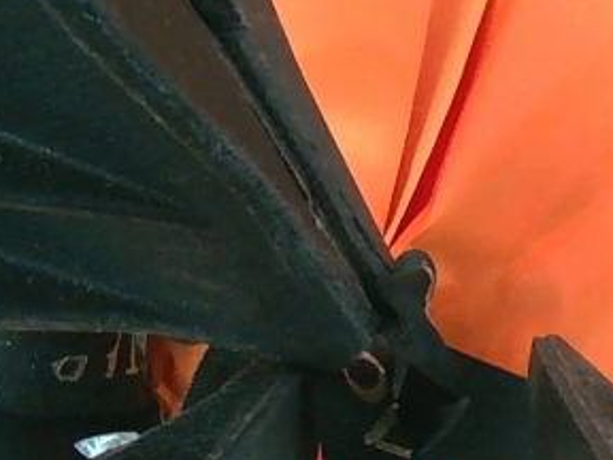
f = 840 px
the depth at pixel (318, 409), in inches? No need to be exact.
5 inches

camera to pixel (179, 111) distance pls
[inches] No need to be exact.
3 inches

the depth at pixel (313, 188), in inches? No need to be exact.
4 inches

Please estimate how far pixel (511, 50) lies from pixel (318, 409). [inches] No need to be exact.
4 inches

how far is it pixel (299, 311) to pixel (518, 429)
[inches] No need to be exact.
3 inches

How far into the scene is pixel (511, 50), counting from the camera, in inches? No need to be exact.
7 inches

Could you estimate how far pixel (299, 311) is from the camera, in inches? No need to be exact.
4 inches

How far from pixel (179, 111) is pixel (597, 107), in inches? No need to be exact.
4 inches

